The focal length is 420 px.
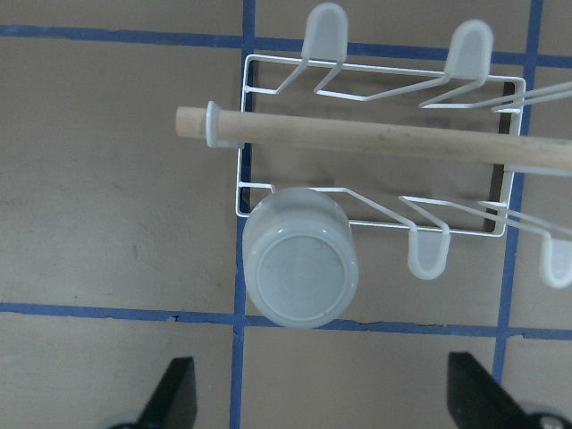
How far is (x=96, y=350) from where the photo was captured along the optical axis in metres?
0.377

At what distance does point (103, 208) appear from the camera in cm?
36.0

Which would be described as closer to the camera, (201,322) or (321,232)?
(321,232)

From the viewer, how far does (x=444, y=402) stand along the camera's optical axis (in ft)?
1.270

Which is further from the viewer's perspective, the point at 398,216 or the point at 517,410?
the point at 398,216

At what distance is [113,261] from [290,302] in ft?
0.729

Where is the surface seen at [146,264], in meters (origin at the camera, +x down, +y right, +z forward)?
(0.045, -0.125, 0.366)

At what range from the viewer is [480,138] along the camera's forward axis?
0.183 meters

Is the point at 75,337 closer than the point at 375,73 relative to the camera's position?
No

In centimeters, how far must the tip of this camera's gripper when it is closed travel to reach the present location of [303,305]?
4.9

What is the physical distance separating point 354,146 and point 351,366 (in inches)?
10.33

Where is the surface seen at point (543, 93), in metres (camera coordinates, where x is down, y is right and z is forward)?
(-0.101, 0.214, 0.346)

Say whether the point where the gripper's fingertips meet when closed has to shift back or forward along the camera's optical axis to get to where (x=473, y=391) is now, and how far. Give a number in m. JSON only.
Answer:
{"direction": "back", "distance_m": 0.036}

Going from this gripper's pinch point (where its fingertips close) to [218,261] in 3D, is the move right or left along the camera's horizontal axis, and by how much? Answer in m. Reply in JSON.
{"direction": "left", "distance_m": 0.073}

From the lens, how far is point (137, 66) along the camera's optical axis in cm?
34.4

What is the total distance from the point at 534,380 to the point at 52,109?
1.610 feet

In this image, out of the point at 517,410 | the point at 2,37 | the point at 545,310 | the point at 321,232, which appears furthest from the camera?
the point at 545,310

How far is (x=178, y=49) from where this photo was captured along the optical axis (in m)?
0.343

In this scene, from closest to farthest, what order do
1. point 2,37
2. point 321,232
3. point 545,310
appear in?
point 321,232 → point 2,37 → point 545,310

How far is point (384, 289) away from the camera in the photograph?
37.1 centimetres

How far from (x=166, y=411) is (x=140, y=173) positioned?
27.5cm

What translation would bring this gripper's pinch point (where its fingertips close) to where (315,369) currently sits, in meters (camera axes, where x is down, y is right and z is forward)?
(0.085, 0.013, 0.221)

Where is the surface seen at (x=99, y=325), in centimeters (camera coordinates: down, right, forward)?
(10.0, -16.9, 37.4)

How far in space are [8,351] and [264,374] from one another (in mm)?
234

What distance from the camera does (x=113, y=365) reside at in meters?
0.379

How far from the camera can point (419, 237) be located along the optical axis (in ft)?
0.677

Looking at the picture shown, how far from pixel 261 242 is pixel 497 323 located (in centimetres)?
27.9
